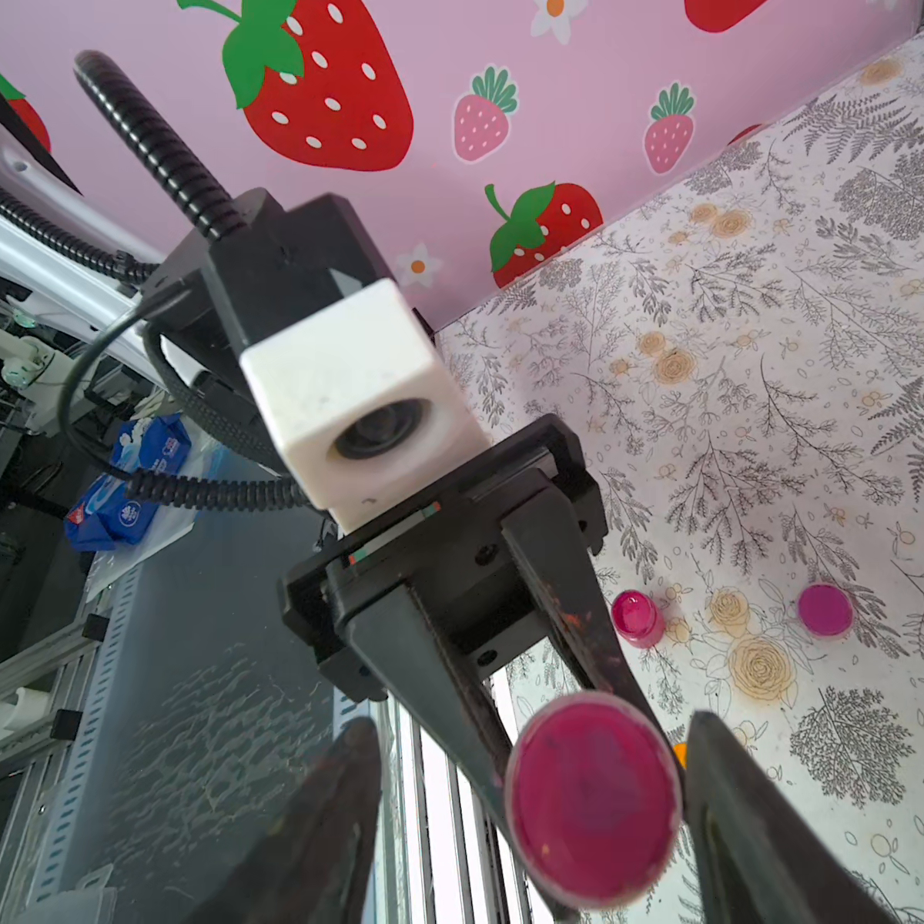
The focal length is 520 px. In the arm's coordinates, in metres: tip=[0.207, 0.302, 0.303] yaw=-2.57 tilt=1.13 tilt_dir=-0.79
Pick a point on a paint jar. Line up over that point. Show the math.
Paint jar: at (637, 617)
Going straight down, the gripper lands at: (532, 749)
Offset right in the picture ≈ -0.034 m (as if seen from straight overhead; perspective puts the point's pixel right of the landing spot)
Offset up in the picture ≈ 0.112 m
Picture right, in the arm's axes = (cos(yaw), sin(yaw)) = (cos(-2.57), sin(-2.57)) = (-0.841, -0.541)
Picture up, in the arm's axes = (-sin(yaw), cos(yaw)) = (0.541, -0.841)
Move = offset right · picture right + offset up · picture up = -0.034 · (-0.841, -0.541) + 0.112 · (0.541, -0.841) = (0.089, -0.076) m
New position = tip + move = (0.207, 0.302) + (0.089, -0.076) = (0.296, 0.226) m
Length of the move = √(0.089² + (-0.076)²) = 0.117 m
Lined up before moving (within 0.02 m)? 0.117 ≥ 0.02, so no
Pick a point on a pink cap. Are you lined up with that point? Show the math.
Pink cap: at (827, 614)
Going straight down, the gripper lands at: (532, 749)
Offset right in the picture ≈ 0.084 m
Offset up in the picture ≈ 0.103 m
Picture right, in the arm's axes = (cos(yaw), sin(yaw)) = (cos(-2.57), sin(-2.57)) = (-0.841, -0.541)
Picture up, in the arm's axes = (-sin(yaw), cos(yaw)) = (0.541, -0.841)
Move = offset right · picture right + offset up · picture up = 0.084 · (-0.841, -0.541) + 0.103 · (0.541, -0.841) = (-0.015, -0.132) m
New position = tip + move = (0.207, 0.302) + (-0.015, -0.132) = (0.192, 0.170) m
Length of the move = √((-0.015)² + (-0.132)²) = 0.133 m
Lined up (within 0.02 m)? 0.133 ≥ 0.02, so no
